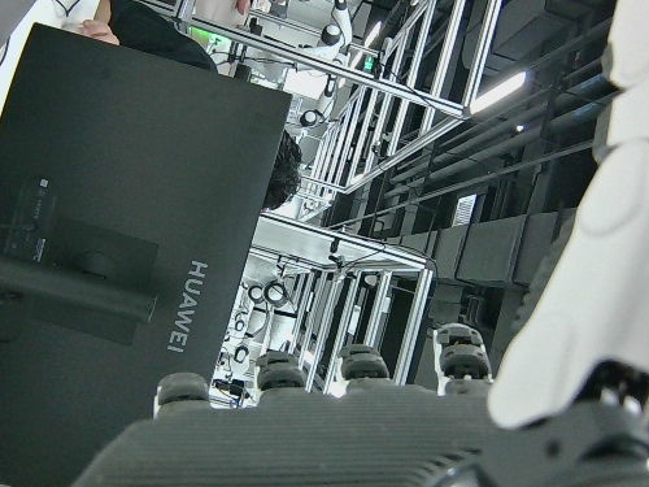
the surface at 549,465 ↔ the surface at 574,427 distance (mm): 6
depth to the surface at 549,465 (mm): 86
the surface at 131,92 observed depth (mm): 680
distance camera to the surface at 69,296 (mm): 603
